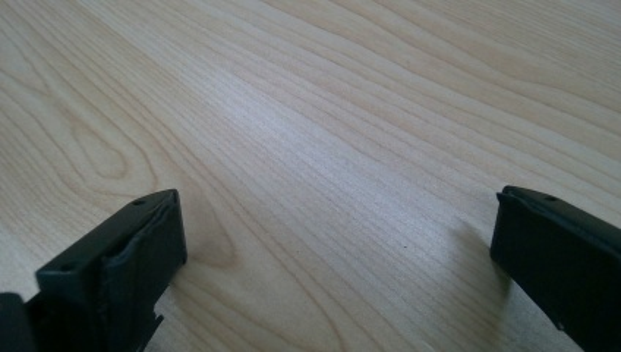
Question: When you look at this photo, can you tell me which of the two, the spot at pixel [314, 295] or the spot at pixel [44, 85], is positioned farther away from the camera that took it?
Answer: The spot at pixel [44, 85]

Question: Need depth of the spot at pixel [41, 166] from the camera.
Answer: 11.1 cm

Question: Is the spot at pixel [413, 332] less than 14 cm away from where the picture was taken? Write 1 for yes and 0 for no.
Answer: 1

